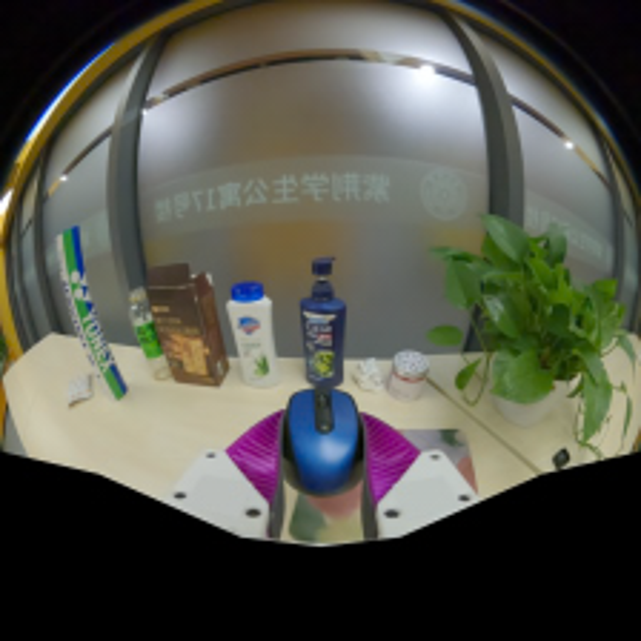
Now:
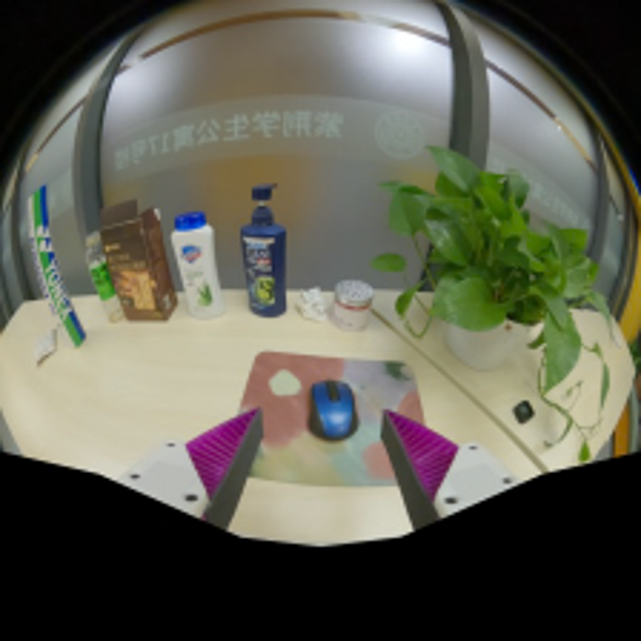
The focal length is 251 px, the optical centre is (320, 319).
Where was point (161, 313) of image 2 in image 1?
[213, 378]
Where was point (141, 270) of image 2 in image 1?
[194, 336]
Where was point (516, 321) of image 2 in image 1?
[559, 380]
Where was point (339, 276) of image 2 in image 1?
[392, 344]
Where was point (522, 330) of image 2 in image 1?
[563, 385]
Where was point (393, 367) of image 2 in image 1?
[448, 434]
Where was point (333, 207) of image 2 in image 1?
[384, 274]
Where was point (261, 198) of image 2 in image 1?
[322, 273]
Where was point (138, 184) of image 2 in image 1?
[183, 241]
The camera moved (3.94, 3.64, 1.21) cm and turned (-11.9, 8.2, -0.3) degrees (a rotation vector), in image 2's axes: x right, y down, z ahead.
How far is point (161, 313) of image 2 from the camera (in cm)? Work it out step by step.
In image 1: (213, 378)
Lens distortion: too large to triangulate
Estimated depth ≈ 43.0 cm
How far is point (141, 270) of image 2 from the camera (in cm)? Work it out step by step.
In image 1: (194, 336)
Lens distortion: too large to triangulate
Estimated depth ≈ 36.4 cm
